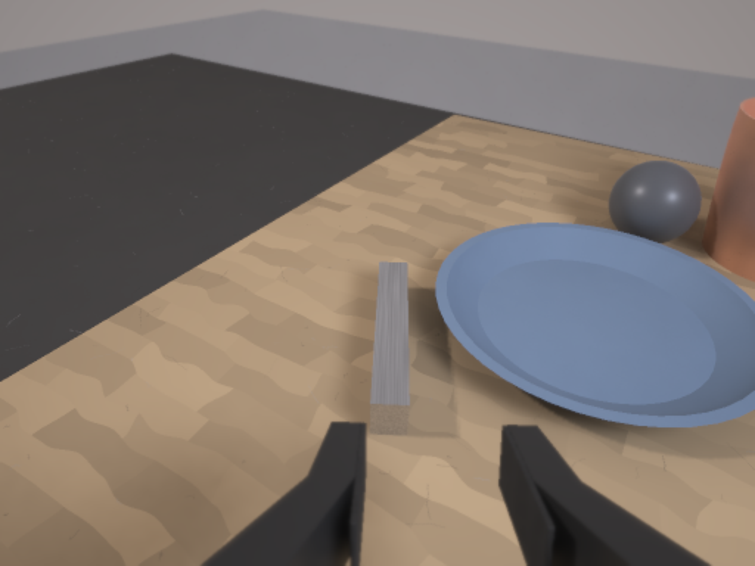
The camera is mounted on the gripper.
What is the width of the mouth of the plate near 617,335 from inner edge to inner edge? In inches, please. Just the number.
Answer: 4.8
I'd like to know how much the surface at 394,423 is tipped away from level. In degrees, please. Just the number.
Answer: 90
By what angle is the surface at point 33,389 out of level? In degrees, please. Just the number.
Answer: 0
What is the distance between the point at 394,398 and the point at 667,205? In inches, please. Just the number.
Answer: 6.9
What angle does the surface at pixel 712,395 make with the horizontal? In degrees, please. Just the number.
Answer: 34
